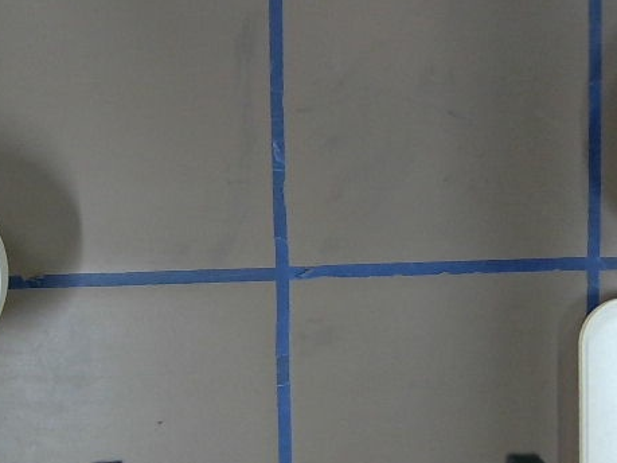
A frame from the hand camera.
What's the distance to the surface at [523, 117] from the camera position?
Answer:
47.8 centimeters
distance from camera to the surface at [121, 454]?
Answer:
46.0 centimeters
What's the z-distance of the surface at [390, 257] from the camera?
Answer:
47.3 centimeters
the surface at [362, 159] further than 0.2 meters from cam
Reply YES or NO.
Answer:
YES
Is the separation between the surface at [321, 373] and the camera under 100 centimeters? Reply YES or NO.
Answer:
YES
